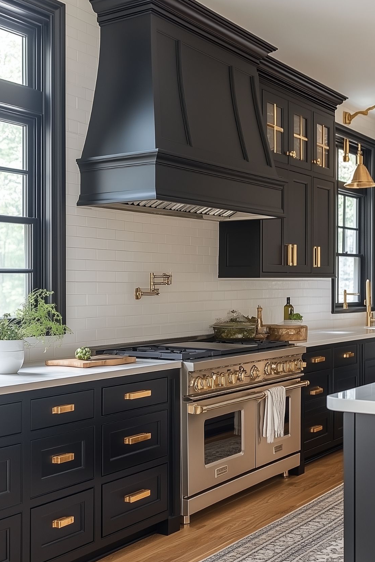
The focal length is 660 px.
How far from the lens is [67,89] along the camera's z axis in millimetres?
3844

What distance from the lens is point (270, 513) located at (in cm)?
394

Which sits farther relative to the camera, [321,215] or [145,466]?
[321,215]

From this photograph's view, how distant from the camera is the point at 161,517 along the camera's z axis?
11.7 ft

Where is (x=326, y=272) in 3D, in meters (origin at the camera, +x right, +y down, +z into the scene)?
(1.21, -0.08, 5.81)

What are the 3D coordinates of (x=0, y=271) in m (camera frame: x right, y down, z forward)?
(-1.01, -0.05, 3.58)

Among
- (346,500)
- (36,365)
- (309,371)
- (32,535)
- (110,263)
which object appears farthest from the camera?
(309,371)

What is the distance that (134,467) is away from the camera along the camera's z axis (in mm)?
3397

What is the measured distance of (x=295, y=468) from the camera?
187 inches

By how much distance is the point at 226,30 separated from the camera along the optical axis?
424cm

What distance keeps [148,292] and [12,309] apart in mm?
1040

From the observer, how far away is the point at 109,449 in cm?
326

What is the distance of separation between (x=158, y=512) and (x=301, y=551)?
0.76 metres

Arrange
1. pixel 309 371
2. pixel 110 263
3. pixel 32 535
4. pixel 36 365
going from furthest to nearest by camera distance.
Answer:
pixel 309 371, pixel 110 263, pixel 36 365, pixel 32 535

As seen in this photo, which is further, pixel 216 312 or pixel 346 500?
pixel 216 312

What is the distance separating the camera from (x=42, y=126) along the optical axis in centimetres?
377

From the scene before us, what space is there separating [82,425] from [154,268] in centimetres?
159

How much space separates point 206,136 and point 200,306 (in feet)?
4.56

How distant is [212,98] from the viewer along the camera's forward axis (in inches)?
164

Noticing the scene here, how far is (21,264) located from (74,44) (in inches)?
52.7

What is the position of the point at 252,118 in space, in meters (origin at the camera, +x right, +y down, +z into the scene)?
(0.45, -1.12, 4.54)

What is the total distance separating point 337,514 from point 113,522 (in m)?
1.43

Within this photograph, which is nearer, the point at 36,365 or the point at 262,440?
the point at 36,365
